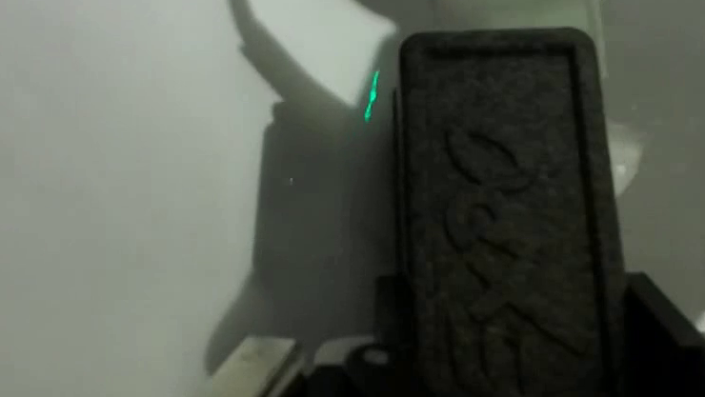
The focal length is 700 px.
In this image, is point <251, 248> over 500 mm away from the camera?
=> Nope
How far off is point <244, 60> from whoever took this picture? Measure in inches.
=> 9.1 in
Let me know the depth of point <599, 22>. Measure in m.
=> 0.229 m
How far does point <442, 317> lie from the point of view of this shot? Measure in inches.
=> 5.7 in
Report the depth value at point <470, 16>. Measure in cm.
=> 23.1 cm
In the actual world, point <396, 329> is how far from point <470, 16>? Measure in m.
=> 0.133 m
